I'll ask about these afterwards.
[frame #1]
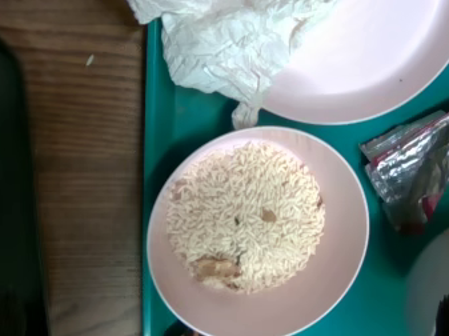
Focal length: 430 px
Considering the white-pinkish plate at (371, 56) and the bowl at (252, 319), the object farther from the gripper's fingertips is the white-pinkish plate.
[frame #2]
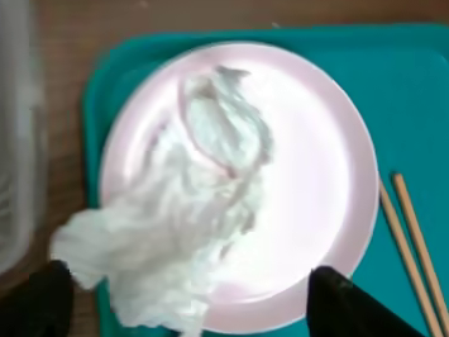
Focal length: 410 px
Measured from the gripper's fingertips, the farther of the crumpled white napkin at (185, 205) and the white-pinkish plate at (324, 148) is the white-pinkish plate.
